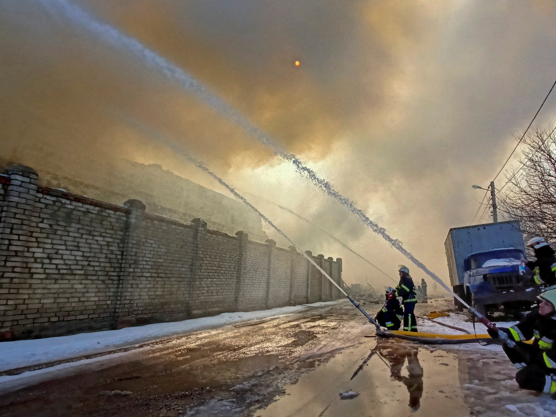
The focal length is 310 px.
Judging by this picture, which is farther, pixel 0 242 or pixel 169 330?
pixel 169 330

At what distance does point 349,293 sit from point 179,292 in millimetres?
29366

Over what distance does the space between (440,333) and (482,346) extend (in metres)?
1.94

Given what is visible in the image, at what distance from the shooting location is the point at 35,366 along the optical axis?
5.34 m

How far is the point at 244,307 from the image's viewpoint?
51.0 ft

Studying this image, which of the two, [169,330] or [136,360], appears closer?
[136,360]

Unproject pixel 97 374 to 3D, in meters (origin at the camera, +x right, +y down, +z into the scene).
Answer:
(-2.63, 2.43, 4.68)

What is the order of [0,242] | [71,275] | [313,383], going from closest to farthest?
[313,383] < [0,242] < [71,275]

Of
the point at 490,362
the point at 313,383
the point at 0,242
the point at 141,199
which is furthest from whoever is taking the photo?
the point at 141,199

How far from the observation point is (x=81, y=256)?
858cm

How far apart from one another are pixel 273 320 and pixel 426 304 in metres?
16.6

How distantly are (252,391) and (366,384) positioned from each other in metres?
1.43

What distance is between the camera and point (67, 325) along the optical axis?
26.5ft

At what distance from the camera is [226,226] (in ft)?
123

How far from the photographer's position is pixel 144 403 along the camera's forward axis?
3.43 meters

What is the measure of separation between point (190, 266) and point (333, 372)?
8.86m

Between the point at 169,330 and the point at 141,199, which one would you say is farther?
the point at 141,199

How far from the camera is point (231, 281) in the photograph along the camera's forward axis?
14.8 meters

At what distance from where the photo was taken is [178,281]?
38.4ft

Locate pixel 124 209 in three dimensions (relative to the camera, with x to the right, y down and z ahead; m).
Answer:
(-4.78, 0.03, 9.95)

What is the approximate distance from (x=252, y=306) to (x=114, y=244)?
8.73m

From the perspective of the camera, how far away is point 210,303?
13312 mm

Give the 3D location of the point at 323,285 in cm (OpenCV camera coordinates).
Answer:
(406, 685, 2754)
